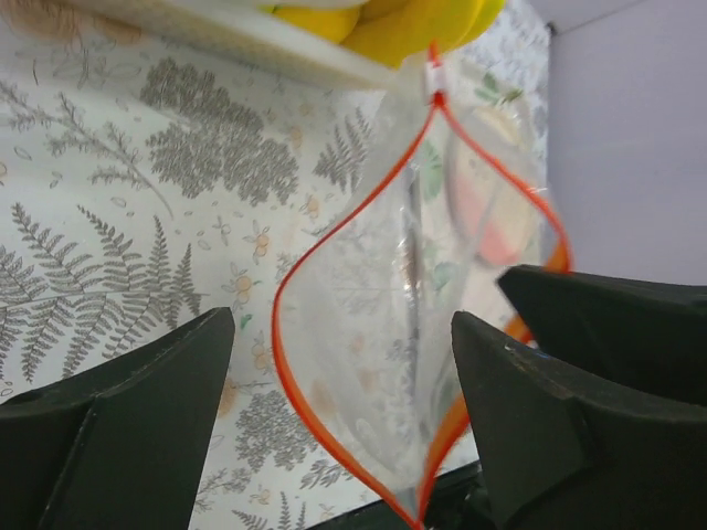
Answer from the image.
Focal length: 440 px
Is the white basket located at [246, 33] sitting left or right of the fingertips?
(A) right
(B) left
(B) left
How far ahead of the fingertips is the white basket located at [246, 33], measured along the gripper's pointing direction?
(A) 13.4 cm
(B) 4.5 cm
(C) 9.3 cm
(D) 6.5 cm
(A) 13.4 cm
